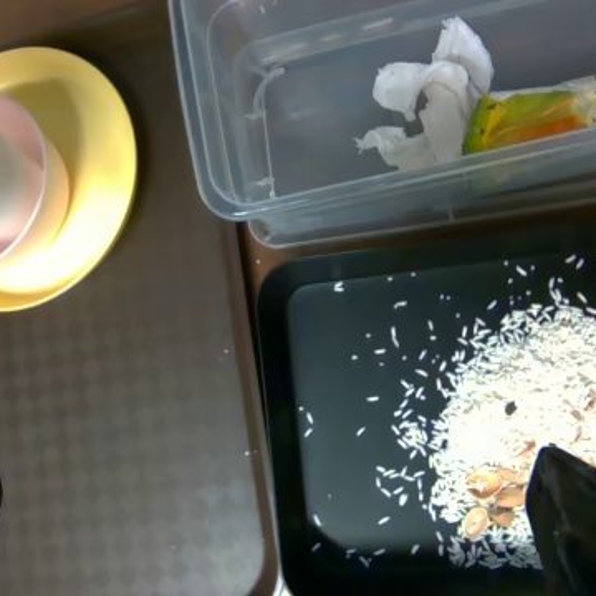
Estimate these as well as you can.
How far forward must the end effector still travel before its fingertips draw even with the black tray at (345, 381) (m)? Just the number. 0.195
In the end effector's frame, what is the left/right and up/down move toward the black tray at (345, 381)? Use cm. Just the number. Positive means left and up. (-5.1, -10.6)
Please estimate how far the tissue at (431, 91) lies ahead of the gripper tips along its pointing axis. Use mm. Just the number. 236
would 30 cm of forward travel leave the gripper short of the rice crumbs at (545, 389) No
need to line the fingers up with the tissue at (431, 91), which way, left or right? right
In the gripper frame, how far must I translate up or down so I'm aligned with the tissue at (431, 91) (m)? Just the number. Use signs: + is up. 0.051
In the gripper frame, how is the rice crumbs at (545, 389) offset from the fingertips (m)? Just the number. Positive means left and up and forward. (-0.156, -0.096, 0.172)
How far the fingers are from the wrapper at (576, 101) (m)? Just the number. 0.277
